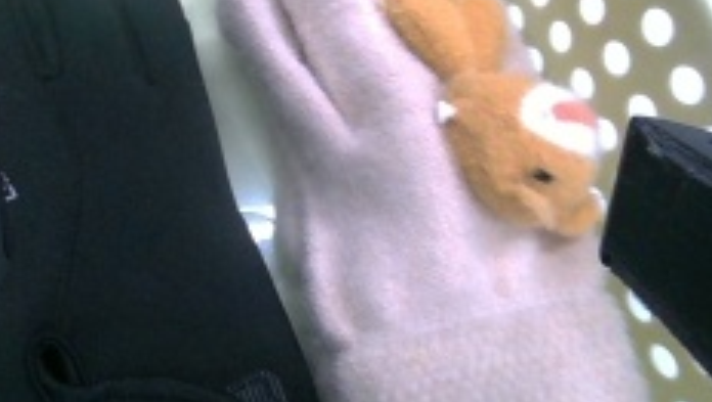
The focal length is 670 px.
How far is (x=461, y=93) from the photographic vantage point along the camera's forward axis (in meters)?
0.16

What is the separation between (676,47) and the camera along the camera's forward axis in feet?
0.52

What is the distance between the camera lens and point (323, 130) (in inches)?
6.59

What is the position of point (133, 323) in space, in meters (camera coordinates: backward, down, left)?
(-0.158, 0.030, 0.054)

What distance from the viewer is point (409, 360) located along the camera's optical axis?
15.2 cm

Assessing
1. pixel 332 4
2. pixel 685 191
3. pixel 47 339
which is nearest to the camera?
pixel 685 191

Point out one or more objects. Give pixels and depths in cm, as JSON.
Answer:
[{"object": "pale pink fleece glove", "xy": [428, 299], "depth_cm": 15.5}, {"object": "black glove", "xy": [75, 253], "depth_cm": 15.9}, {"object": "small orange plush toy", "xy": [471, 69], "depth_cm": 16.7}]

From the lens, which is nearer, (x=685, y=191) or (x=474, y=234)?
(x=685, y=191)

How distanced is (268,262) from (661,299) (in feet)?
0.38

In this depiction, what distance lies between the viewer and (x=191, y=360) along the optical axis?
0.16 metres

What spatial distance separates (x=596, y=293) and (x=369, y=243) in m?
0.06

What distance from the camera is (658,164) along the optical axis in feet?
0.29

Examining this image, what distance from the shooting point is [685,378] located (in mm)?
183

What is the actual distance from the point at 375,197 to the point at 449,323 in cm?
3.3

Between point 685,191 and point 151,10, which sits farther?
point 151,10

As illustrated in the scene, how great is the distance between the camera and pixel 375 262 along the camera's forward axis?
0.16 metres

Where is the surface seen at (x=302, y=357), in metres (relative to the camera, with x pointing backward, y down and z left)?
(-0.165, 0.038, 0.014)
